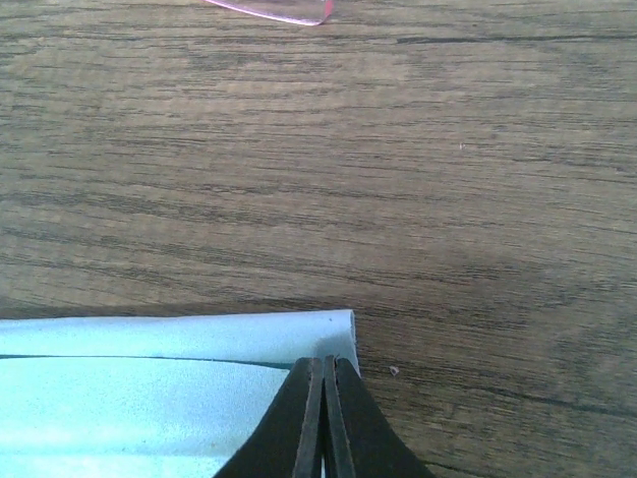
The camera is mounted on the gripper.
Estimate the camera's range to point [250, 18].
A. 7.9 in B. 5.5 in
B. 5.5 in
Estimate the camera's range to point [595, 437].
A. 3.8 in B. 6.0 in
A. 3.8 in
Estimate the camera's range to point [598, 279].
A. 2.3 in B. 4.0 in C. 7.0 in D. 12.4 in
B. 4.0 in
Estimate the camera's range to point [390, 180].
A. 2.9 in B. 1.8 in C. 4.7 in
C. 4.7 in
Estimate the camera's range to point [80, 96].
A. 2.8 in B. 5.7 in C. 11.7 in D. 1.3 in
B. 5.7 in
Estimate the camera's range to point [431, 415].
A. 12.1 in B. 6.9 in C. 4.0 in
C. 4.0 in
